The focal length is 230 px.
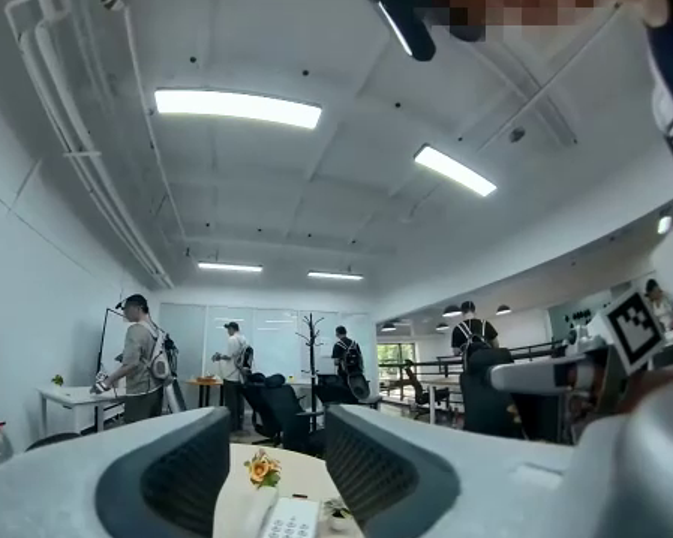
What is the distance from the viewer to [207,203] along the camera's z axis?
3460 mm

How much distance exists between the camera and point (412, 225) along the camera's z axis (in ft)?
16.256

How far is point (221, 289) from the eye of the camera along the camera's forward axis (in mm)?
4711

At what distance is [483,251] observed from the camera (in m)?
3.919

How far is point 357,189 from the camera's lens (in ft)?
12.443

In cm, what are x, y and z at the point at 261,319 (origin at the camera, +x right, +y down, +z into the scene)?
(-169.3, 115.9, 487.2)

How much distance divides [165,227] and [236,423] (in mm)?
3886

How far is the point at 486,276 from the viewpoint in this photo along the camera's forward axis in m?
3.794

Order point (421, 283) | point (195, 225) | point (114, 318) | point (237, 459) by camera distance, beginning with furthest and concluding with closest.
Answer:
point (421, 283) > point (195, 225) > point (114, 318) > point (237, 459)

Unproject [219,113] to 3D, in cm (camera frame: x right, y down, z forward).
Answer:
(-77.4, -116.8, 135.7)

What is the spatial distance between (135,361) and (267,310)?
377.8cm

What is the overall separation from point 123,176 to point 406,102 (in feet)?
12.295

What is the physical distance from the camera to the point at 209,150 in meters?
2.575

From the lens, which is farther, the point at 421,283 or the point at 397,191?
the point at 421,283

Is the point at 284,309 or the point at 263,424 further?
the point at 284,309

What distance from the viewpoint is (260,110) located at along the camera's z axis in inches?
56.16

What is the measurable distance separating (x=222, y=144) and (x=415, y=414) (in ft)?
18.355
